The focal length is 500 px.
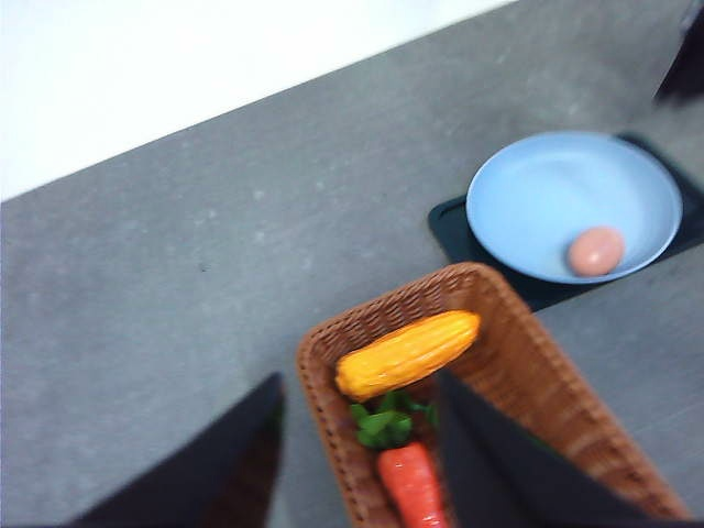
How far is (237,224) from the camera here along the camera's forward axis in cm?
64.2

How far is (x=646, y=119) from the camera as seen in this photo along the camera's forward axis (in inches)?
24.42

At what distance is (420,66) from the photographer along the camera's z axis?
30.41 inches

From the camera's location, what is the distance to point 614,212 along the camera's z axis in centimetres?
53.9

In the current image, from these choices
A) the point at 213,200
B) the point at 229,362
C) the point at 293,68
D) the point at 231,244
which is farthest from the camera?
the point at 293,68

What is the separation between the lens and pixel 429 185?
0.620 metres

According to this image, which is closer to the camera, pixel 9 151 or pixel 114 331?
pixel 114 331

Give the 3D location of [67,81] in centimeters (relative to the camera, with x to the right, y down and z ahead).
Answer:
(-40.2, -24.5, 67.7)

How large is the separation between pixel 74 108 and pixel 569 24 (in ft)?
2.419

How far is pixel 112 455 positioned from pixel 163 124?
0.498 m

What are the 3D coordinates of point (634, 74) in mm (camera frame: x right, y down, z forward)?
(359, -254, 673)

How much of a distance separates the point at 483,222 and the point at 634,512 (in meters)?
0.492

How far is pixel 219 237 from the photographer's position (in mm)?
636

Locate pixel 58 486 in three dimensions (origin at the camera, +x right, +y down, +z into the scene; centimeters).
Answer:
(-29.2, 21.3, 47.6)

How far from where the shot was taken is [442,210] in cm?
58.2

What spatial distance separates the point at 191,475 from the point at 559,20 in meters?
0.875

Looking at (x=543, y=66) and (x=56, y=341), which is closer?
(x=56, y=341)

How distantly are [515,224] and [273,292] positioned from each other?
281 millimetres

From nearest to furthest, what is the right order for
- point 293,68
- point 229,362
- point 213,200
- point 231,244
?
point 229,362, point 231,244, point 213,200, point 293,68

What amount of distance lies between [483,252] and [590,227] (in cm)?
11.4

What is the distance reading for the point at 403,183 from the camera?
24.81 inches

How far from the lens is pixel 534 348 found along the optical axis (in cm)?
40.8

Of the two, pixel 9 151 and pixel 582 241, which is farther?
pixel 9 151
